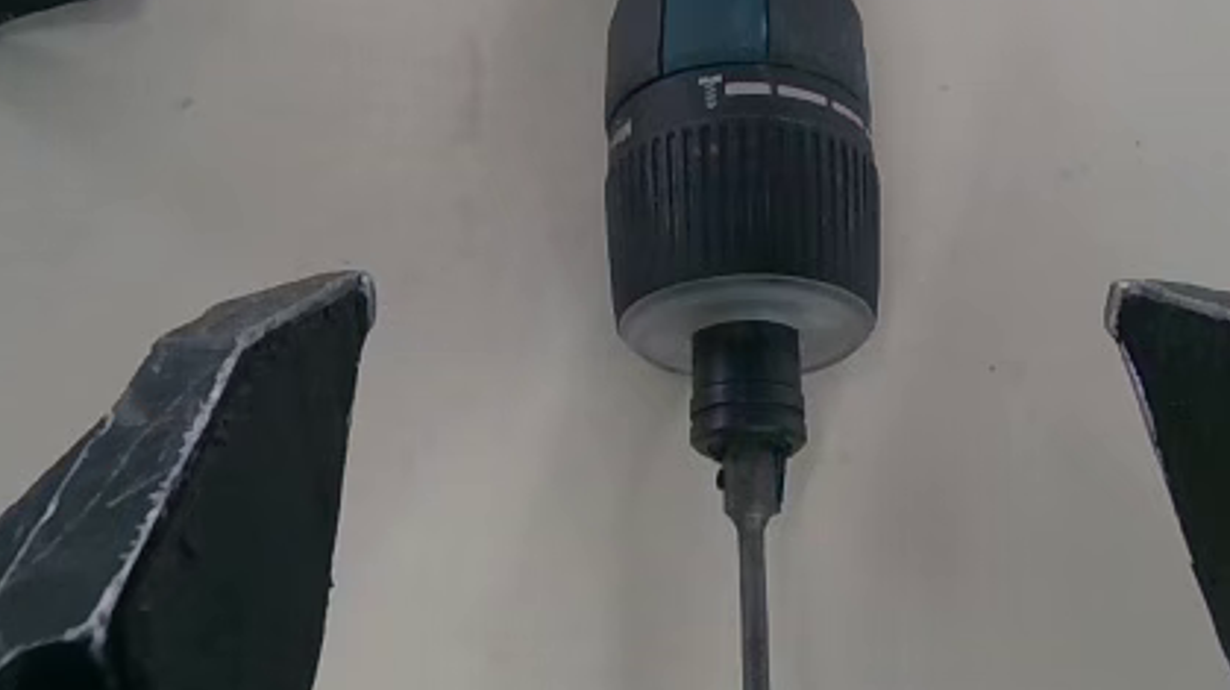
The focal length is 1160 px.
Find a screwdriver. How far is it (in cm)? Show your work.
Pixel: (738, 92)
Edges: (605, 192), (877, 175)
Span in pixels = √((877 - 605)² + (192 - 175)²) = 273 px
True span ≈ 3.8 cm
Depth = focal length × true span / span in pixels = 1160 × 3.8 / 273 = 16.1 cm
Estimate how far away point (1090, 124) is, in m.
0.194
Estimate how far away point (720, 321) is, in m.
0.150
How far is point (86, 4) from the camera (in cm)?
17.8
